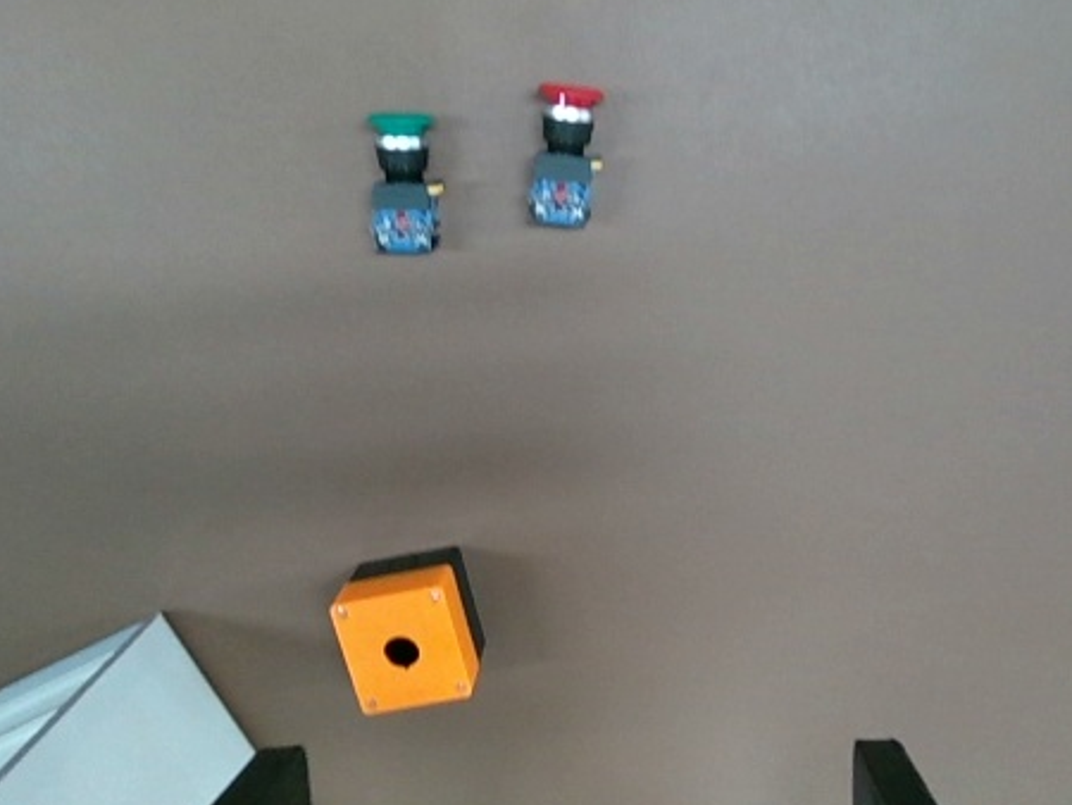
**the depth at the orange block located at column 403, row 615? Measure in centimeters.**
56.8 cm

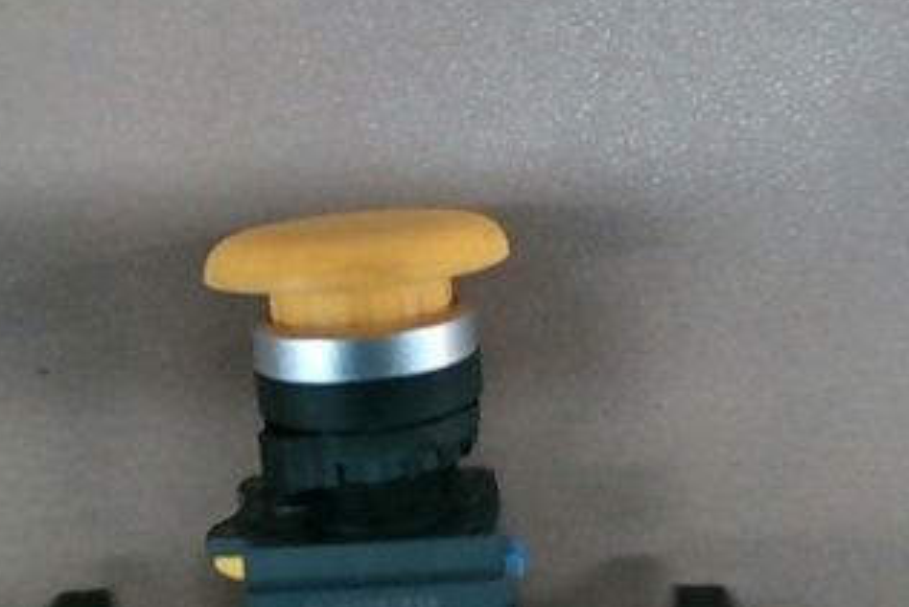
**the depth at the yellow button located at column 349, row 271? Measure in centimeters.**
14.4 cm

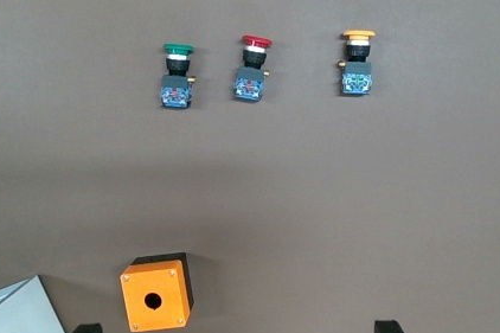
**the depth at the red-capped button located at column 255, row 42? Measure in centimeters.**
56.5 cm

